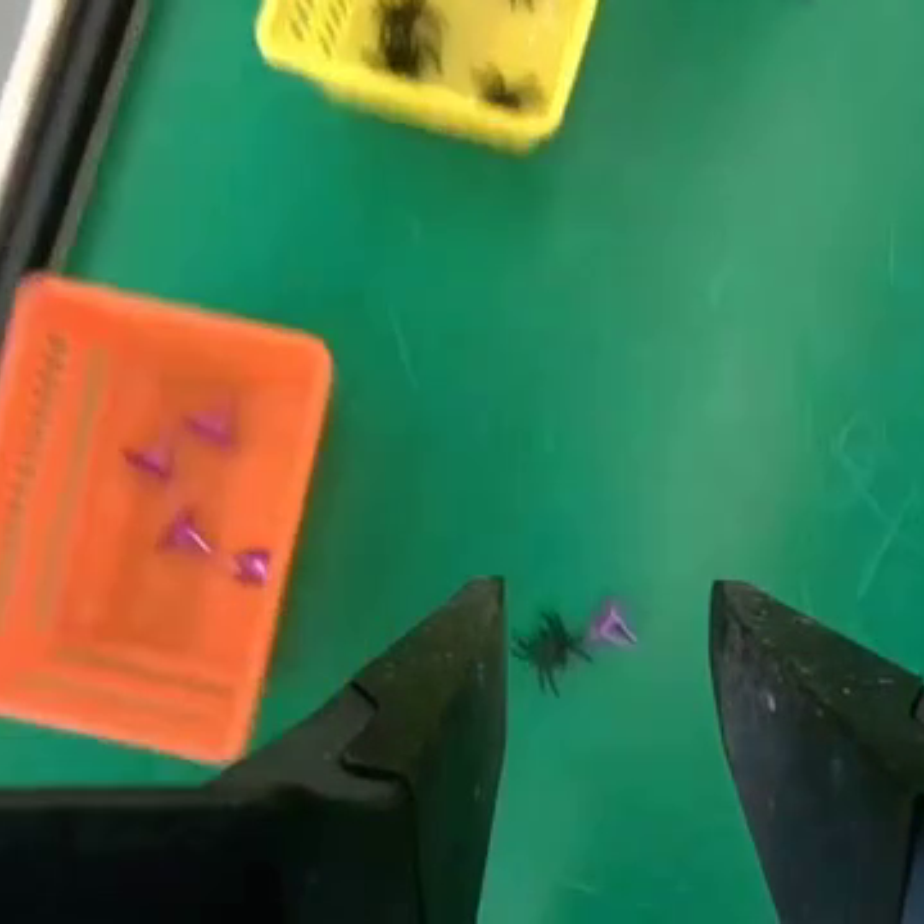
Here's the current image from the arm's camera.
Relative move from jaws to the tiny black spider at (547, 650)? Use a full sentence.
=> To land the fingertips on the tiny black spider at (547, 650), translate the gripper 0.2 inches left, 5.3 inches down and 8.0 inches forward.
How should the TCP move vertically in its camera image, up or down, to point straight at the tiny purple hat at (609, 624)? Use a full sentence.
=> From the wrist cam's viewpoint, getting the tool on the tiny purple hat at (609, 624) means going down.
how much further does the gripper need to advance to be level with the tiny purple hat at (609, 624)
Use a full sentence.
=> In the pointing direction, the distance still to close between the jaws and the tiny purple hat at (609, 624) is 8.2 inches.
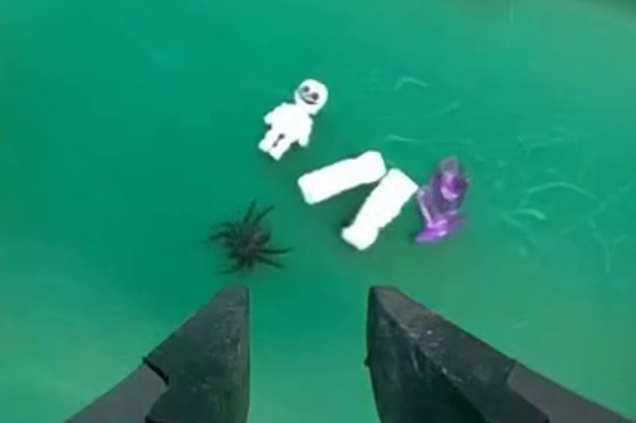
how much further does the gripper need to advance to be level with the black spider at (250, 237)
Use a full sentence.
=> In the pointing direction, the distance still to close between the jaws and the black spider at (250, 237) is 5.2 inches.
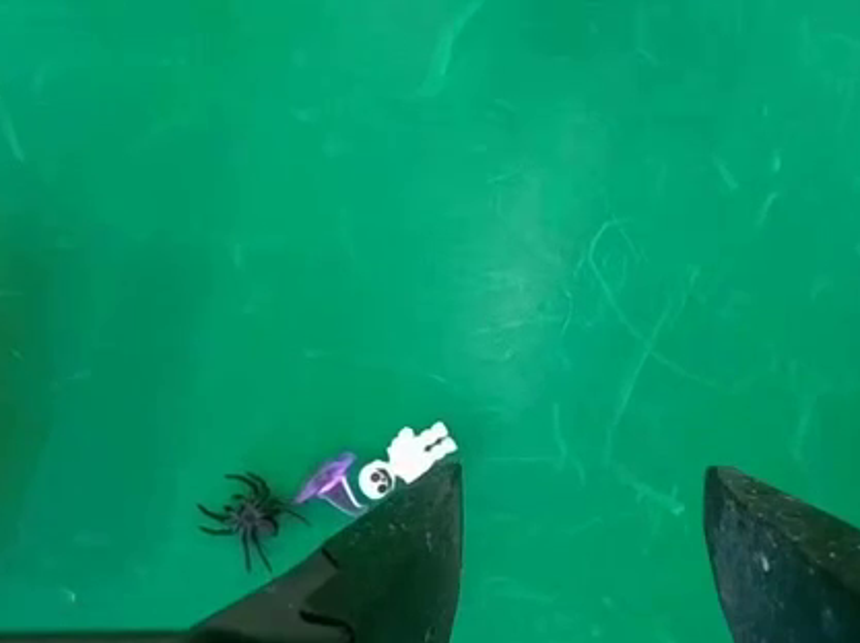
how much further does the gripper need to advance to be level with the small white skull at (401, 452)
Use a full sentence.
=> In the pointing direction, the distance still to close between the jaws and the small white skull at (401, 452) is 4.4 inches.
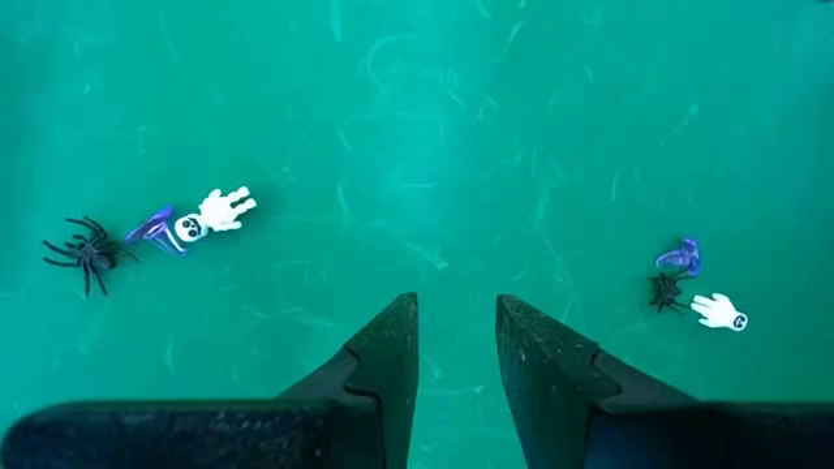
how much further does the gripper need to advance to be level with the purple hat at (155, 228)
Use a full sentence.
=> In the pointing direction, the distance still to close between the jaws and the purple hat at (155, 228) is 3.1 inches.
